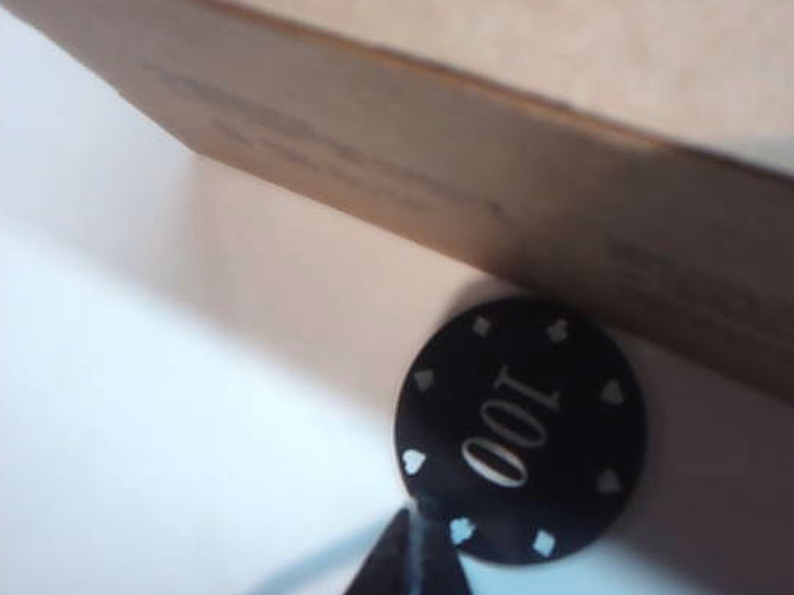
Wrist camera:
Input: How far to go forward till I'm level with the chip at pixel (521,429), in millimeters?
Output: About 10 mm
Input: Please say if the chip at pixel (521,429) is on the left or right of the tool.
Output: Right
